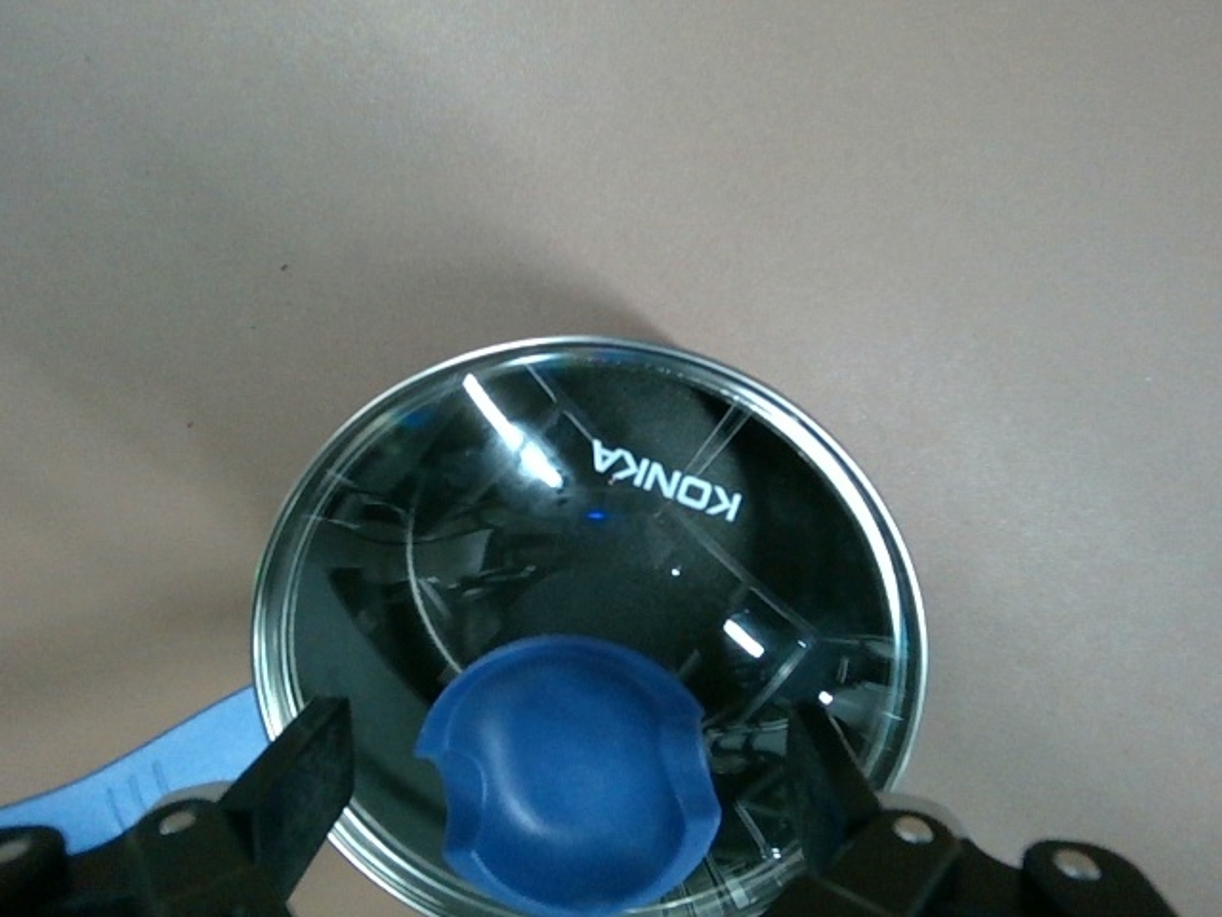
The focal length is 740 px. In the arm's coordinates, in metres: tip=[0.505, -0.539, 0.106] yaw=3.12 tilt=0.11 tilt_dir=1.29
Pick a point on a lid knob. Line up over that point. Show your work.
Lid knob: at (568, 795)
Going straight down, the gripper lands at: (570, 746)
Gap right in the picture: about 0.002 m
Gap up in the picture: about 0.004 m
Picture right, in the arm's axes = (cos(yaw), sin(yaw)) = (cos(3.12), sin(3.12)) = (-1.000, 0.022)
Picture up, in the arm's axes = (-sin(yaw), cos(yaw)) = (-0.022, -1.000)
Move = gap right * picture right + gap up * picture up = 0.002 * (-1.000, 0.022) + 0.004 * (-0.022, -1.000) = (-0.002, -0.004) m
New position = tip + move = (0.505, -0.539) + (-0.002, -0.004) = (0.503, -0.543) m
Length of the move = sqrt((-0.002)^2 + (-0.004)^2) = 0.004 m
Already lined up (within 0.02 m)? 0.004 < 0.02, so yes
